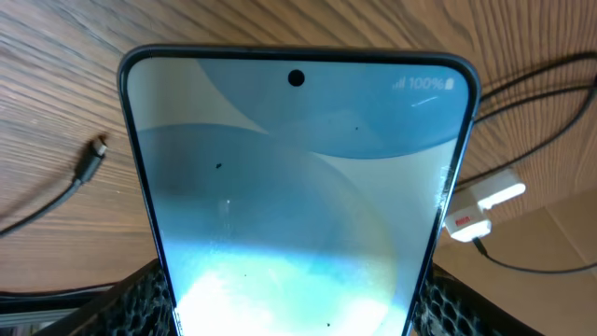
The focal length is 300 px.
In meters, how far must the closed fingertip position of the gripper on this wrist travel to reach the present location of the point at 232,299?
0.020

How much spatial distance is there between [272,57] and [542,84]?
26.6 centimetres

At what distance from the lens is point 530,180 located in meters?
0.466

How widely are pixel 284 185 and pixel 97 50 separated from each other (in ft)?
0.361

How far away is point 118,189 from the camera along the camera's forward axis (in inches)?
8.35

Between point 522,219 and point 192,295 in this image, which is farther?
point 522,219

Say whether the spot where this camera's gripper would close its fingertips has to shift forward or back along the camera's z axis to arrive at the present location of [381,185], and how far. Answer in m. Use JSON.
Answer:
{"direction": "back", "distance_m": 0.021}

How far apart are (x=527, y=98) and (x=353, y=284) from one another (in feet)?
0.800

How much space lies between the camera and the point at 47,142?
6.31 inches

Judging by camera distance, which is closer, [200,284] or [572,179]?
[200,284]

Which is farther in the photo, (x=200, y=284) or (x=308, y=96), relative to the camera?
(x=200, y=284)

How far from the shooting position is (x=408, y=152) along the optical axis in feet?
0.230

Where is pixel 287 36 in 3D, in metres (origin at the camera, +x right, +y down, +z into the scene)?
(-0.006, -0.063, 0.144)

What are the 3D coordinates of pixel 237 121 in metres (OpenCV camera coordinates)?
(-0.014, -0.010, 0.068)

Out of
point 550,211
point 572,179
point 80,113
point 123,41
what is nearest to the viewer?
point 123,41

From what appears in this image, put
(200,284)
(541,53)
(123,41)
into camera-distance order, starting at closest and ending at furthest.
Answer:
1. (200,284)
2. (123,41)
3. (541,53)

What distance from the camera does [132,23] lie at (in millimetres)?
120

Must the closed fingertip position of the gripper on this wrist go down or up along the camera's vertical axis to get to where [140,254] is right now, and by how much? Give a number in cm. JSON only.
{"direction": "down", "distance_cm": 5.8}

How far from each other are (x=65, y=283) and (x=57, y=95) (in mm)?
304

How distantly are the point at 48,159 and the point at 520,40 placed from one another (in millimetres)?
291

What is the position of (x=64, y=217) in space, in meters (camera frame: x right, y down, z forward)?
(-0.177, 0.037, 0.227)

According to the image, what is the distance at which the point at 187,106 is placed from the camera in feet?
0.219

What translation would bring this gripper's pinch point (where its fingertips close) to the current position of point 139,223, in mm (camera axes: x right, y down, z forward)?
(-140, 15, 170)

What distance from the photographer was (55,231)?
241 mm

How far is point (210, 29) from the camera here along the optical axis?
131 millimetres

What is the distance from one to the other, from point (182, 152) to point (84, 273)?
35.2 cm

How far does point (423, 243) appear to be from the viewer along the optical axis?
0.264 feet
